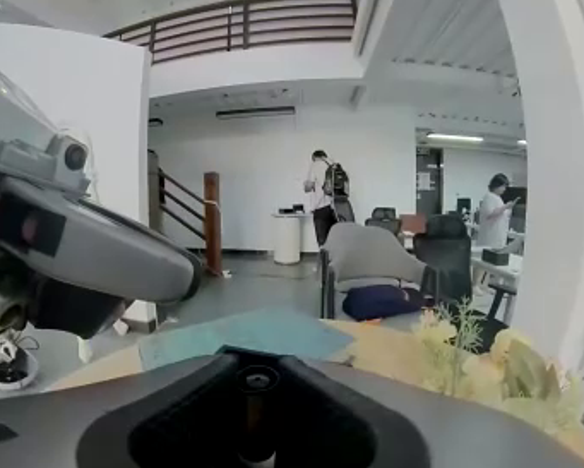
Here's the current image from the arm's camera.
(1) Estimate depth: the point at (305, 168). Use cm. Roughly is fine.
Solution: 409 cm
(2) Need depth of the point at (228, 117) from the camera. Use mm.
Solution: 3732 mm
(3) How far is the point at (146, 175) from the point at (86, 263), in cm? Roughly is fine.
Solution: 181 cm
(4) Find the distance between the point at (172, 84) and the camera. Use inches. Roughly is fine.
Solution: 114 in
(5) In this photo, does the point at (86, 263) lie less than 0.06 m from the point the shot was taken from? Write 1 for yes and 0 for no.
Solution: 0
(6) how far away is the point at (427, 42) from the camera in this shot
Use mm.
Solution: 2244 mm
